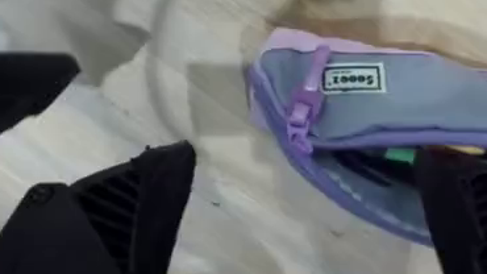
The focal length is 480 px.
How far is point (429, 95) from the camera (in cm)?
26.9
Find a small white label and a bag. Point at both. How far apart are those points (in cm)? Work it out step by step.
Small white label: at (348, 77), depth ≈ 28.2 cm
Bag: at (357, 102), depth ≈ 27.1 cm
Offset across the image ≈ 1.6 cm
Depth offset = 28.2 − 27.1 = 1.1 cm
Straight-line distance = √(offset across the image² + depth offset²) = √(1.6² + 1.1²) = 1.9 cm
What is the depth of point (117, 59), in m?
0.330
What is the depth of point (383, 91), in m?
0.274
